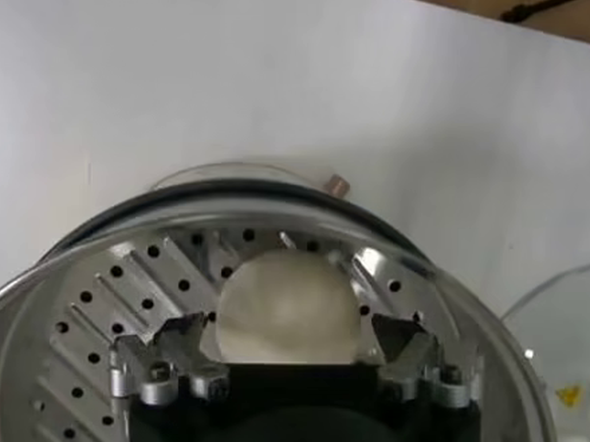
(1) How far would I have to move to get from the point at (x=453, y=218) to the point at (x=585, y=12) in a straight line?
1) 66.9 centimetres
2) 163.1 centimetres
3) 104.4 centimetres
4) 254.7 centimetres
Solution: 3)
(2) Guess how far the point at (x=585, y=12) is from the lens.
1) 114.0 centimetres
2) 232.6 centimetres
Solution: 1)
(3) The point at (x=453, y=218) vs the point at (x=62, y=143): is the first one nearer the camera?
1) No
2) Yes
Solution: 1)
